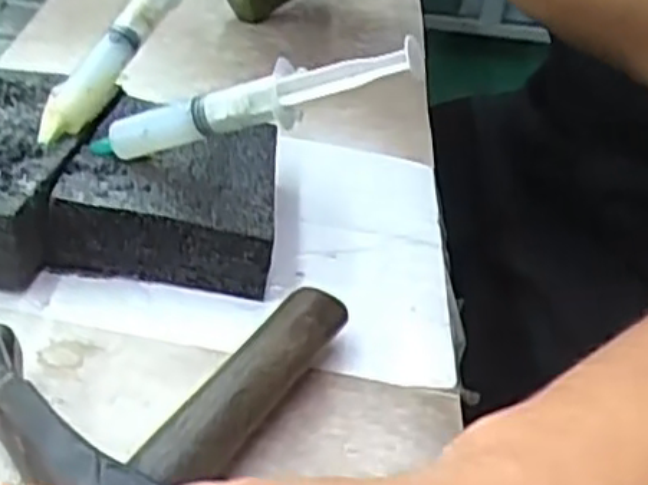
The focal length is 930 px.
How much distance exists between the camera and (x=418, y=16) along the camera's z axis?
2.236 feet

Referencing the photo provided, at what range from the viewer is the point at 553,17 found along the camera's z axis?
56.7 cm

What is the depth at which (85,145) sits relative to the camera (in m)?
0.387

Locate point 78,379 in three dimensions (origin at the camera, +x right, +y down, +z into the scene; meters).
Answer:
(-0.086, 0.048, 0.320)

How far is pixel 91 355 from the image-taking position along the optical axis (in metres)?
0.330

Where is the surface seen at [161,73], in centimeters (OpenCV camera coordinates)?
(-9.2, -9.5, 52.0)

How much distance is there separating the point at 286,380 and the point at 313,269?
0.285ft

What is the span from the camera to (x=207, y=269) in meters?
0.361

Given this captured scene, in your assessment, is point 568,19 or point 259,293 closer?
point 259,293

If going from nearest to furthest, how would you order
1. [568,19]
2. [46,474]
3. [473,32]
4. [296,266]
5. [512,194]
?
[46,474]
[296,266]
[568,19]
[512,194]
[473,32]

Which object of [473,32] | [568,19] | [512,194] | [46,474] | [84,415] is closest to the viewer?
[46,474]

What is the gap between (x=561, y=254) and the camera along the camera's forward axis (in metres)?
0.804

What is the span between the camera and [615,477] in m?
0.194

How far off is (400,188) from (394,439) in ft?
0.681

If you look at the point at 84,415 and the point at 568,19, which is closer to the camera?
the point at 84,415

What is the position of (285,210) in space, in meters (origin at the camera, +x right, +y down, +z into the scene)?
(-0.018, -0.015, 0.418)

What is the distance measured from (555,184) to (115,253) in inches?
19.98

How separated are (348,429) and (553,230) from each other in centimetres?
50.8

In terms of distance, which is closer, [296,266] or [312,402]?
[312,402]

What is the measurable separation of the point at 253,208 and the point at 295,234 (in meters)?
0.043

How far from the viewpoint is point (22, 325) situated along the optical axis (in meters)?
0.343

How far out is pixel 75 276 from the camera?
0.365 m

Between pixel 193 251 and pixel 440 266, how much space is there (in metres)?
0.112
